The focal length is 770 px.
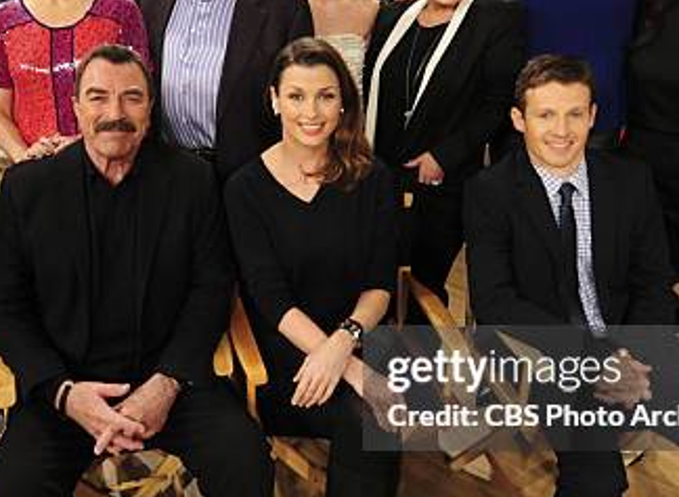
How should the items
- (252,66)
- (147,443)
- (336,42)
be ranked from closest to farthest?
(147,443) → (252,66) → (336,42)

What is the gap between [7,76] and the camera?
7.73 ft

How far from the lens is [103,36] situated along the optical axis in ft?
7.79

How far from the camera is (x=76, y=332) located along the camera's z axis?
202 centimetres

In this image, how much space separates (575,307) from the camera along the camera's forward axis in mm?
2239

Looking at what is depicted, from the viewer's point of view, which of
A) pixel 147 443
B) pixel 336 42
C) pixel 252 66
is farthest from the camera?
pixel 336 42

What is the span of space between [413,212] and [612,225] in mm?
718

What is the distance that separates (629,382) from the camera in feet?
6.98

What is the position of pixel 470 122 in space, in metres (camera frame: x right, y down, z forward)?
(0.42, -0.42, 2.59)

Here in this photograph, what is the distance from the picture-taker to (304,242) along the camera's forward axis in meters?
2.13

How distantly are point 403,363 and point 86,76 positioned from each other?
118 centimetres

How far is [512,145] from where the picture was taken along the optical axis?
2.63 metres

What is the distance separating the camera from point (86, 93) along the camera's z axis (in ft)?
6.32

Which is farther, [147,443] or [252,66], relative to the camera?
[252,66]

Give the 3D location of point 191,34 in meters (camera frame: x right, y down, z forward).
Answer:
(-0.50, -0.72, 2.52)

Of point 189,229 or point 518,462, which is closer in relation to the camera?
point 189,229

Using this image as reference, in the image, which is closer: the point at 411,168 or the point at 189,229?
the point at 189,229

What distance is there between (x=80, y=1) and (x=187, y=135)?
0.55 m

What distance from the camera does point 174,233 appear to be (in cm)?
207

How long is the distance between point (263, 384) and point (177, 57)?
115 centimetres

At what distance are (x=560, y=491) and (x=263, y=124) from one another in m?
1.42

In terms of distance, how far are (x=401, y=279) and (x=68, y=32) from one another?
4.39ft

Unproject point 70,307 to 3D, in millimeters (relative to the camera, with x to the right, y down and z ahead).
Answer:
(-732, 160, 2014)
